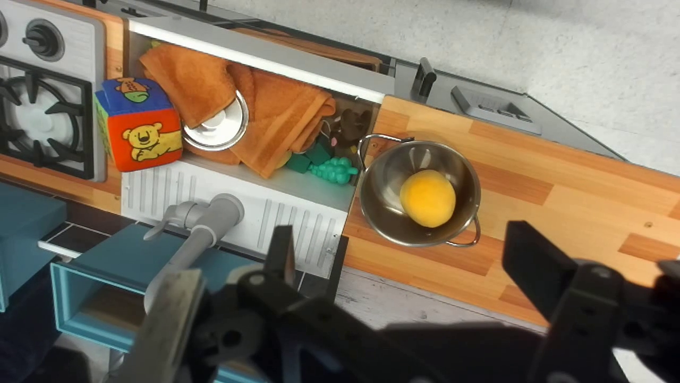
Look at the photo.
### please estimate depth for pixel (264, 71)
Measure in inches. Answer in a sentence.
Pixel (264, 71) is at a depth of 21.9 inches.

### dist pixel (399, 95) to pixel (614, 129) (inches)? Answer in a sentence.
In the real scene, pixel (399, 95) and pixel (614, 129) are separated by 31.8 inches, point to point.

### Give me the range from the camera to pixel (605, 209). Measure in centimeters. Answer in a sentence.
From the lens, pixel (605, 209) is about 48.9 centimeters away.

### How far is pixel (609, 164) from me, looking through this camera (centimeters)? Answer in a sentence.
Pixel (609, 164) lies at roughly 46.4 centimeters from the camera.

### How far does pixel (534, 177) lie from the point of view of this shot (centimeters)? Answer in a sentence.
Relative to the camera, pixel (534, 177) sits at a depth of 48.6 centimeters.

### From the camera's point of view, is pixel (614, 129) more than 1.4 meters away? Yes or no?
no

